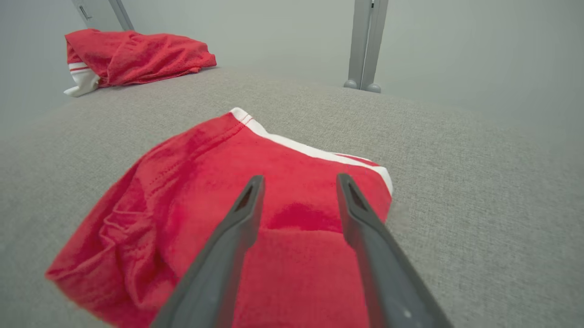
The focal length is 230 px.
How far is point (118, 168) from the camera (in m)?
0.24
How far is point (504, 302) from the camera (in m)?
0.13
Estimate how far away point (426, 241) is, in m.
0.16
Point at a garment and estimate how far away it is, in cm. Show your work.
Position in the image: (114, 58)
Edge pixels: (68, 65), (195, 40)
Apparent size = √((195 - 68)² + (65 - 40)²) = 129 px
True size ≈ 22.5 cm
Distance = focal length · true size / apparent size = 230 · 22.5 / 129 = 40.1 cm
